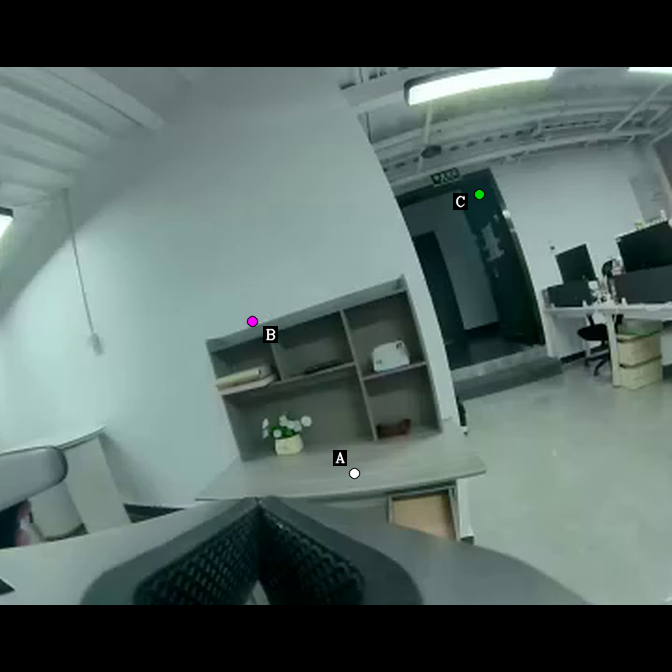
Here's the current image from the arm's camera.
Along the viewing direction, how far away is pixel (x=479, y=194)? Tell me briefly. That's 367 cm.
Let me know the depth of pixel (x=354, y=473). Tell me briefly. Roughly 88 cm from the viewpoint.
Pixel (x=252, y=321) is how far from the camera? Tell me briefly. Roughly 123 cm.
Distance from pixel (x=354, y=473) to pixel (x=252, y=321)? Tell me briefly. About 77 cm, straight-line.
